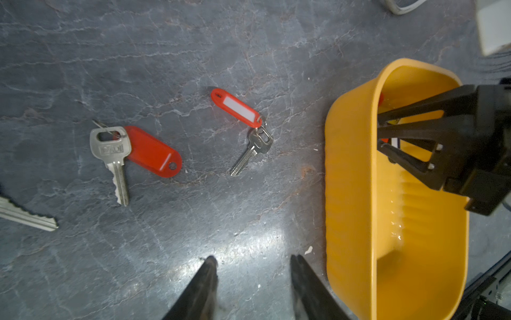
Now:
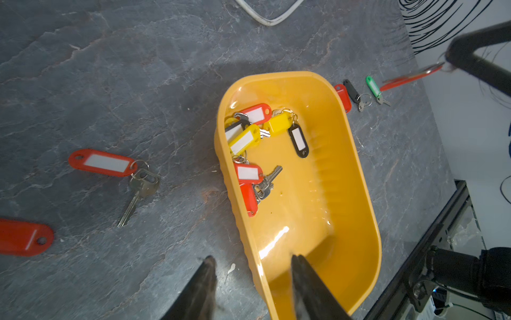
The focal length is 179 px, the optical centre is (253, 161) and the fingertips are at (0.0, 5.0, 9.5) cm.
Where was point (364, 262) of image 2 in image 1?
[439, 291]
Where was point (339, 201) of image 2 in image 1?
[419, 219]
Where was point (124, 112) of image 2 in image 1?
[257, 64]
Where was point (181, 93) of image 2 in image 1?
[306, 60]
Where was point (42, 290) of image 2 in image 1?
[163, 212]
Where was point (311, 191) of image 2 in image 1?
[388, 200]
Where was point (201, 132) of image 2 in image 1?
[313, 106]
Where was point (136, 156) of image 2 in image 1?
[258, 111]
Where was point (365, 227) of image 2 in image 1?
[449, 255]
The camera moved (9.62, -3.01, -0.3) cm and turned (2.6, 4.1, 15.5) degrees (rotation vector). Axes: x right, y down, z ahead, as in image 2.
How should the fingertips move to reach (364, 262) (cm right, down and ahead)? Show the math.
Same point in image 1: (439, 291)
Lens distortion: small
Corrected for the turn = (439, 291) rotated by (-2.6, -4.1, -15.5) degrees = (445, 242)
Disparity in x = 445 - 364 = 81 px
Pixels from centre = 445 - 253 = 192 px
Depth = (focal length × move right - pixels from centre × move ahead) / disparity = (179 × 9.62 - 192 × (-0.3)) / 81 = (1721.98 - (-57.6)) / 81 = 1779.58 / 81 = 22.0 cm
Right of the camera ≈ 13.7 cm
Down from the camera ≈ 11.6 cm
From the fingertips = (right, down, depth) - fingertips = (13.7, 11.6, 22.0) - (0.0, 5.0, 9.5) = (13.7, 6.6, 12.5) cm
If I closed now, would that point be between the fingertips? no
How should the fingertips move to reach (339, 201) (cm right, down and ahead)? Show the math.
Same point in image 1: (419, 219)
Lens distortion: small
Corrected for the turn = (419, 219) rotated by (-2.6, -4.1, -15.5) degrees = (408, 181)
Disparity in x = 408 - 339 = 69 px
Pixels from centre = 408 - 253 = 155 px
Depth = (focal length × move right - pixels from centre × move ahead) / disparity = (179 × 9.62 - 155 × (-0.3)) / 69 = (1721.98 - (-46.5)) / 69 = 1768.48 / 69 = 25.6 cm
Right of the camera ≈ 12.4 cm
Down from the camera ≈ 5.4 cm
From the fingertips = (right, down, depth) - fingertips = (12.4, 5.4, 25.6) - (0.0, 5.0, 9.5) = (12.4, 0.4, 16.1) cm
If I closed now, would that point be between the fingertips? no
